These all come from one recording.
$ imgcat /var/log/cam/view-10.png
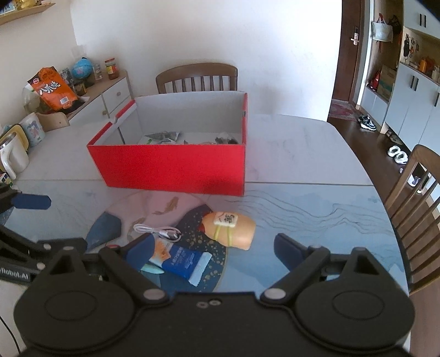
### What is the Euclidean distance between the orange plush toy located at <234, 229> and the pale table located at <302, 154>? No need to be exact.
roughly 27cm

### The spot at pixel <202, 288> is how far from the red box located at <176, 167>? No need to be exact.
roughly 18cm

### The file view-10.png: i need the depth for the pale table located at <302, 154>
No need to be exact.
roughly 42cm

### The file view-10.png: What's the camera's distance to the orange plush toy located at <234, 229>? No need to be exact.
roughly 26cm

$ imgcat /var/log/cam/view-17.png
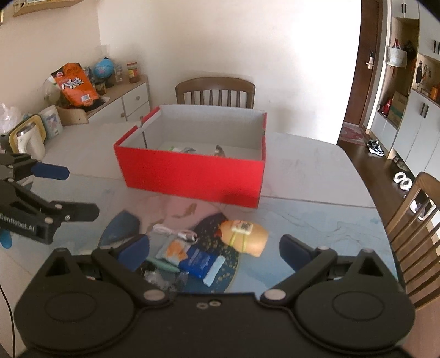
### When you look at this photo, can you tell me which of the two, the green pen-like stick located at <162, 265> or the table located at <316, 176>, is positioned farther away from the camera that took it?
the table

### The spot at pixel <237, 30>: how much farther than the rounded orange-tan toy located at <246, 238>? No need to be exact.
roughly 58cm

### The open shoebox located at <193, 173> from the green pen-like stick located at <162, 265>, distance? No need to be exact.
roughly 16cm

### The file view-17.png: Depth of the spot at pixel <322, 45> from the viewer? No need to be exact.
roughly 81cm

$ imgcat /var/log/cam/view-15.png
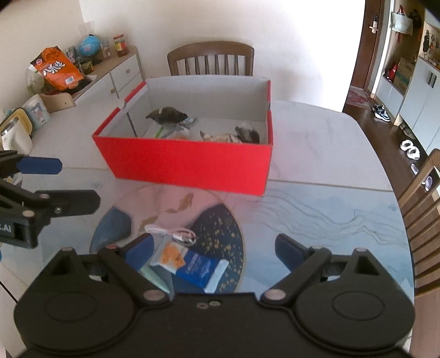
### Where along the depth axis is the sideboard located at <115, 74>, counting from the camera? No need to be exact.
roughly 84cm

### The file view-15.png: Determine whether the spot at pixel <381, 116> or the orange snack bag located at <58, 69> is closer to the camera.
the orange snack bag located at <58, 69>

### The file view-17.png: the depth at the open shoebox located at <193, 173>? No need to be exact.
roughly 35cm

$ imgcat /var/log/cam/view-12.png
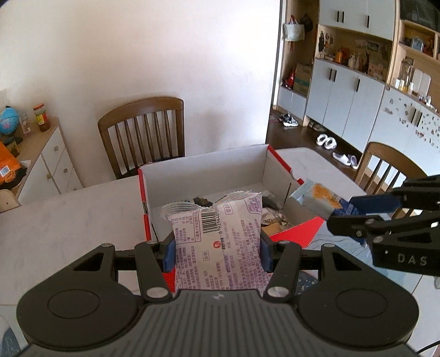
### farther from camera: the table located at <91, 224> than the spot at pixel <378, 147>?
no

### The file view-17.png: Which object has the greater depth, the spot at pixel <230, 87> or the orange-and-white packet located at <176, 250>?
the spot at pixel <230, 87>

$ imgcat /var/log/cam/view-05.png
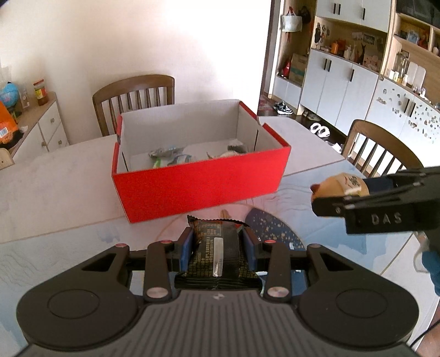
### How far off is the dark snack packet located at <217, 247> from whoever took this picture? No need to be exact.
roughly 12cm

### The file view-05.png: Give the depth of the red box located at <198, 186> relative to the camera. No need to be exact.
roughly 31cm

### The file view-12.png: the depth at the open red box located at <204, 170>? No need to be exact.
roughly 42cm

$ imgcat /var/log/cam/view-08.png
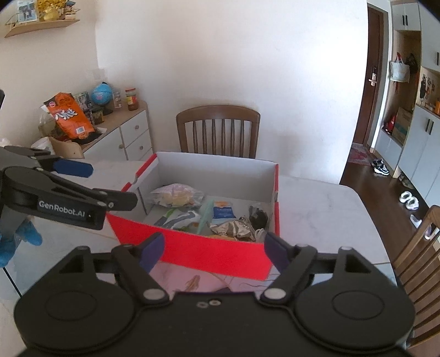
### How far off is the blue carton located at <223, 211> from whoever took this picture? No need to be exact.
roughly 40cm

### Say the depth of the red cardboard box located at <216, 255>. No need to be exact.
roughly 29cm

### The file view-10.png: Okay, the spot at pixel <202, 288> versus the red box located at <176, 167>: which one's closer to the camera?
the spot at pixel <202, 288>

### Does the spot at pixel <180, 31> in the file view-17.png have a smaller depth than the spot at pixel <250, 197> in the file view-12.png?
no

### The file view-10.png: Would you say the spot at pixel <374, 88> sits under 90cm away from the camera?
no

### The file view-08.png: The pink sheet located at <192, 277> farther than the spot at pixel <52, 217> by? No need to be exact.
roughly 22cm

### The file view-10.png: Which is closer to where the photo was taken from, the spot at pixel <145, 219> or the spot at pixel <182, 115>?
the spot at pixel <145, 219>

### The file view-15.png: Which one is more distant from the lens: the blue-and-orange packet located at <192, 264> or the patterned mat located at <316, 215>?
the patterned mat

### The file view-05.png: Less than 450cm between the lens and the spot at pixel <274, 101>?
yes

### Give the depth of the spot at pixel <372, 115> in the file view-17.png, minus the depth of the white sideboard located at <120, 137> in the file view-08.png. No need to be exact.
117cm

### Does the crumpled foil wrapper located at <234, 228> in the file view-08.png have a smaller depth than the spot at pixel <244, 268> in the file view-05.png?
no

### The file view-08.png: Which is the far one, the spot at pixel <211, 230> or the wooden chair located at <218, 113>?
the wooden chair located at <218, 113>

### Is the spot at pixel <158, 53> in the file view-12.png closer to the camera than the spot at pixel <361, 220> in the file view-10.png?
no

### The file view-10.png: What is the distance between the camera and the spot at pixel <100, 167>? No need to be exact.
roughly 34cm

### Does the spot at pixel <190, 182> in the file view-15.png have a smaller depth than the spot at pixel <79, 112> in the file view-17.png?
yes

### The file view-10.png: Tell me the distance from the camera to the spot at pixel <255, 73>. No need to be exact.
roughly 102cm

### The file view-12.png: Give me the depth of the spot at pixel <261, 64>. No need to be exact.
roughly 106cm

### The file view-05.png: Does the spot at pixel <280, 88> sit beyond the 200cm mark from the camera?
yes

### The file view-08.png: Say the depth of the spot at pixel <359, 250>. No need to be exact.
roughly 34cm

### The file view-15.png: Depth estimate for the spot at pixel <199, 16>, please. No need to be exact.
roughly 78cm

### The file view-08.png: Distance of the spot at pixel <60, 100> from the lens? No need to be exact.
roughly 55cm

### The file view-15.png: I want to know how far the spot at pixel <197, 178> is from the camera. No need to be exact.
roughly 31cm

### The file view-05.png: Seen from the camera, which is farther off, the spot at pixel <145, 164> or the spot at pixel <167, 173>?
the spot at pixel <145, 164>

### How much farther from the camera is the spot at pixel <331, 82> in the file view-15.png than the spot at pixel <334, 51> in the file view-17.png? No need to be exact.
14cm

